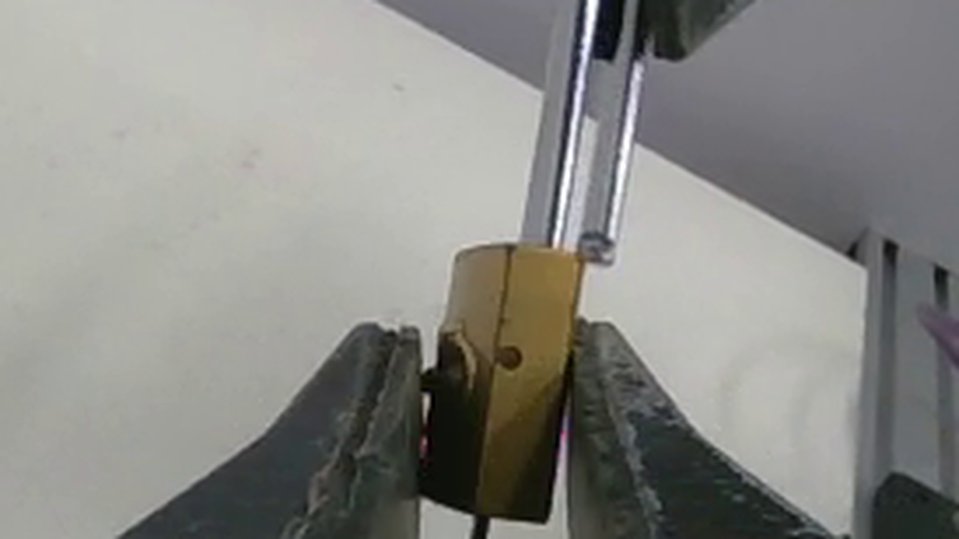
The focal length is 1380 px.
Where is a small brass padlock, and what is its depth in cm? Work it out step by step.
Pixel: (505, 379)
Edges: (478, 515), (516, 245)
Apparent size = √((516 - 478)² + (515 - 245)²) = 273 px
True size ≈ 2.6 cm
Distance = focal length × true size / apparent size = 1380 × 2.6 / 273 = 13.1 cm
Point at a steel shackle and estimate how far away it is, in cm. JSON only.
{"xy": [575, 57], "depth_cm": 15.0}
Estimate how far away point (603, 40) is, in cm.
15.2
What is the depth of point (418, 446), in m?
0.14
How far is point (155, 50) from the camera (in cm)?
55.5
